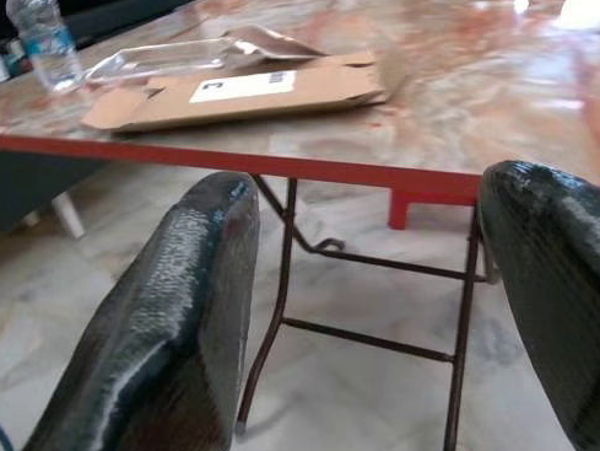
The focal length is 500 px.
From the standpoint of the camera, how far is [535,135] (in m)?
0.33

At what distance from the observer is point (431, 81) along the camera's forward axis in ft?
1.44

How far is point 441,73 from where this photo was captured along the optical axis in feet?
1.48

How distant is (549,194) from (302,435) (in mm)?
872

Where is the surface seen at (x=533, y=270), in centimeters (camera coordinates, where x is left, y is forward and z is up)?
(-3.6, 7.4, -0.7)

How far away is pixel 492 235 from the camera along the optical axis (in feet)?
0.29

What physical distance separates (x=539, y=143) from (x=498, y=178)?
26.9cm

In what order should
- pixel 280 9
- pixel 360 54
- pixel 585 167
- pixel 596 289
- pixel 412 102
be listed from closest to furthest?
pixel 596 289
pixel 585 167
pixel 412 102
pixel 360 54
pixel 280 9

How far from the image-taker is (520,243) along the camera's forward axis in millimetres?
77

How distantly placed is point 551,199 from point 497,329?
96.8 cm

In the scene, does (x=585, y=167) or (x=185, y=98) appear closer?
(x=585, y=167)

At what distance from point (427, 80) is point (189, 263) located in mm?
424

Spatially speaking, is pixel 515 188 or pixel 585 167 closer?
pixel 515 188

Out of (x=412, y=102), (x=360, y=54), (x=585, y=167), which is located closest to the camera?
(x=585, y=167)

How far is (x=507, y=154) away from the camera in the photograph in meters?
0.31

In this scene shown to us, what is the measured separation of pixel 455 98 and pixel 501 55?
0.11 metres

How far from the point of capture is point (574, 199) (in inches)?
2.69

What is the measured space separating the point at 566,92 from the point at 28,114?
1.843ft

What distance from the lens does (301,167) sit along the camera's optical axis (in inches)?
14.17

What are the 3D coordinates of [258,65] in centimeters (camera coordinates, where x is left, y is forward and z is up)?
(4.3, 52.0, 16.6)

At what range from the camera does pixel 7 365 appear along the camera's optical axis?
1.09 metres

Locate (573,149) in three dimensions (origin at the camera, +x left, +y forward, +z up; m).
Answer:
(-0.174, 0.306, 0.048)
